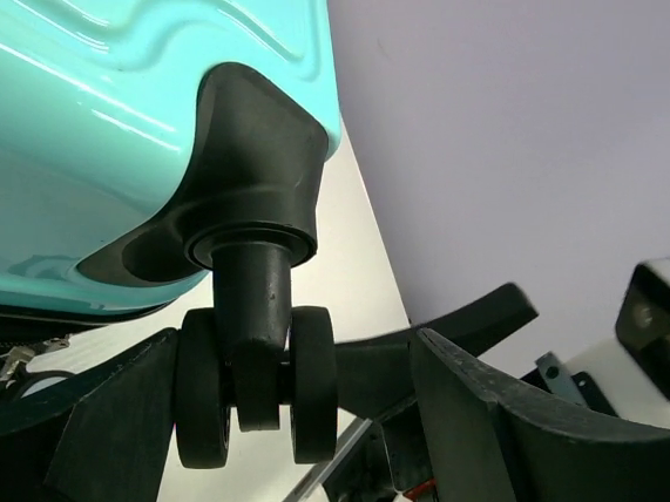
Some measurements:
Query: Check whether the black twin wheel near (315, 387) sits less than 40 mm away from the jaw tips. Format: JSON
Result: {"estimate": true}
